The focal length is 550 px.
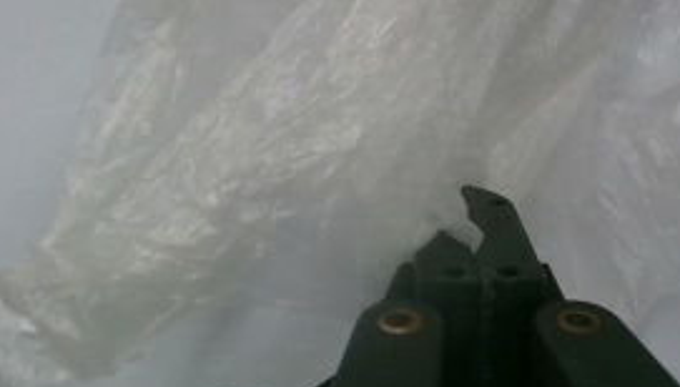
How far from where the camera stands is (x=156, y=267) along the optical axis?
0.104 meters

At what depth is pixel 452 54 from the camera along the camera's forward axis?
119 mm

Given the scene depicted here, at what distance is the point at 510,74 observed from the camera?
13.0cm

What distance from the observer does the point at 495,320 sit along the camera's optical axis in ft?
0.252

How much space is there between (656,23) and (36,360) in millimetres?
161

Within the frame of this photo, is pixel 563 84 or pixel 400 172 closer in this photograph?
pixel 400 172

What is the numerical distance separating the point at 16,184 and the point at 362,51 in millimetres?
93

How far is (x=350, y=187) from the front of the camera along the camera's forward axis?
11.0 centimetres

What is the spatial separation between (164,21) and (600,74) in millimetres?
120

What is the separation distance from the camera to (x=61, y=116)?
0.499 ft

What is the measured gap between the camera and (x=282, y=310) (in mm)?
107

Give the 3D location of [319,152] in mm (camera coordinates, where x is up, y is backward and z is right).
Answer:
(8, -112, -4)

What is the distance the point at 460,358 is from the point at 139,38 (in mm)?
126

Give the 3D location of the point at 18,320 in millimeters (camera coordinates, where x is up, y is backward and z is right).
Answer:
(-21, -98, -54)

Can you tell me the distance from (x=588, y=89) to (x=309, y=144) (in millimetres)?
75

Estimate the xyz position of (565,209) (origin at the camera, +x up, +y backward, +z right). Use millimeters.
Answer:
(-4, -118, 51)

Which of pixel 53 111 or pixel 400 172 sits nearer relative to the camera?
pixel 400 172

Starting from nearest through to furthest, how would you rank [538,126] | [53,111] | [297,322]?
[297,322] → [538,126] → [53,111]

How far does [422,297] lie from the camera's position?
80 mm

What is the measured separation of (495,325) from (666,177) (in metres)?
0.065

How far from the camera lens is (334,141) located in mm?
112

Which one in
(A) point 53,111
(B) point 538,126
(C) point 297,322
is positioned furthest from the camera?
(A) point 53,111

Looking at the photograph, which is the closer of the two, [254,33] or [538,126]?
[538,126]
